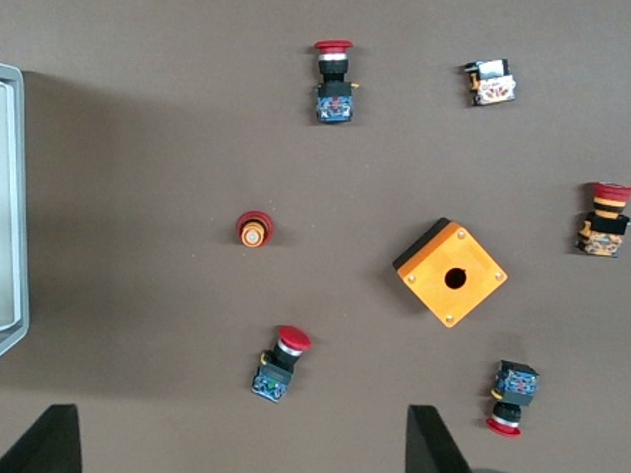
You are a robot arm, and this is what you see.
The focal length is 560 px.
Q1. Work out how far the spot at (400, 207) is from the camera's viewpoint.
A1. Roughly 59.7cm from the viewpoint.

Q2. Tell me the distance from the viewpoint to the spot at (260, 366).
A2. I'd say 60.3cm.

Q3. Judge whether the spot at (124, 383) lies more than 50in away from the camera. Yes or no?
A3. no

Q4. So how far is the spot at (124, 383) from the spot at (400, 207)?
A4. I'd say 36.7cm.

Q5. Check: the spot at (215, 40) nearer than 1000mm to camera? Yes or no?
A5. yes

